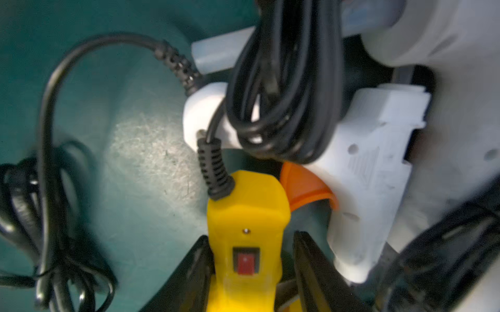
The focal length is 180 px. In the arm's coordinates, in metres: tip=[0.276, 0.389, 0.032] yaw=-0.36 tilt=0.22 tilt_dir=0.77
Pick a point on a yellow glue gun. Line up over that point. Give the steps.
Yellow glue gun: pixel (244, 243)
Going straight down, the gripper lands at: (258, 251)
Offset right in the picture ~ -0.009 m
Offset up in the picture ~ 0.022 m
Picture right, in the arm's axes = (cos(yaw), sin(yaw)) = (cos(-0.36), sin(-0.36)) = (0.936, -0.352)
Picture up, in the arm's axes = (-sin(yaw), cos(yaw)) = (0.352, 0.936)
Move = offset right * picture right + offset up * picture up = -0.009 * (0.936, -0.352) + 0.022 * (0.352, 0.936) = (-0.001, 0.024) m
New position = tip + move = (0.276, 0.389) + (-0.001, 0.024) = (0.275, 0.413) m
Distance to move = sqrt((-0.001)**2 + 0.024**2) = 0.024 m
Already lined up (within 0.02 m)? 0.024 >= 0.02, so no
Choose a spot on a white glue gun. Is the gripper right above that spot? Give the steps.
White glue gun: pixel (364, 167)
Going straight down, the gripper lands at: (258, 251)
Offset right in the picture ~ 0.045 m
Offset up in the picture ~ 0.047 m
Picture right, in the arm's axes = (cos(yaw), sin(yaw)) = (cos(-0.36), sin(-0.36)) = (0.936, -0.352)
Picture up, in the arm's axes = (-sin(yaw), cos(yaw)) = (0.352, 0.936)
Move = offset right * picture right + offset up * picture up = 0.045 * (0.936, -0.352) + 0.047 * (0.352, 0.936) = (0.059, 0.028) m
New position = tip + move = (0.276, 0.389) + (0.059, 0.028) = (0.335, 0.417) m
Distance to move = sqrt(0.059**2 + 0.028**2) = 0.065 m
Lined up (within 0.02 m)? 0.065 >= 0.02, so no
